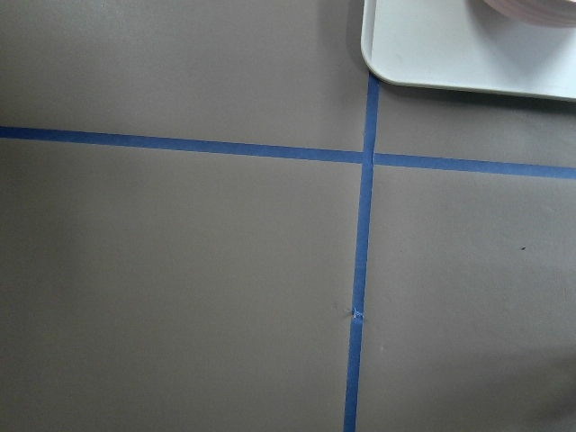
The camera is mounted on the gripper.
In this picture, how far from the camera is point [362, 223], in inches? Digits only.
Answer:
14.1
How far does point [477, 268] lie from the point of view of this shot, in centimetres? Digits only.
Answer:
35.6
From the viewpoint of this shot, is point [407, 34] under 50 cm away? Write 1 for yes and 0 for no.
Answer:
1
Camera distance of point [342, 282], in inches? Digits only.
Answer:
14.1
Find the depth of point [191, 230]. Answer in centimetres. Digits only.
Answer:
36.0
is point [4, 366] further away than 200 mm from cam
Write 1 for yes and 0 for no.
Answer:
1
